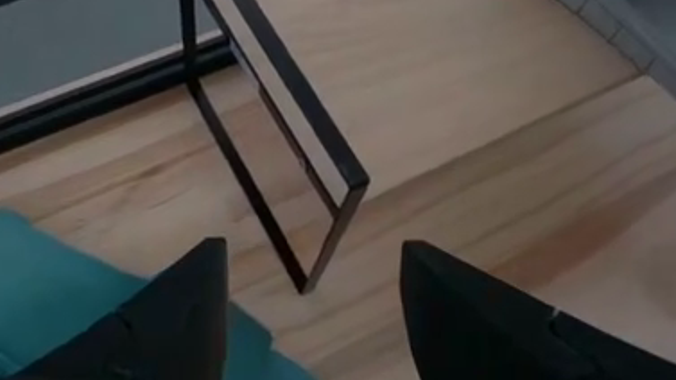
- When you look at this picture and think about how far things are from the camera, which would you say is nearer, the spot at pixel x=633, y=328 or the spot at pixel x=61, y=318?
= spot at pixel x=61, y=318
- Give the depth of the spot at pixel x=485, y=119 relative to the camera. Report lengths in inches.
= 13.2
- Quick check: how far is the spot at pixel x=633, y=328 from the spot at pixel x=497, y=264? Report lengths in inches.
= 4.1
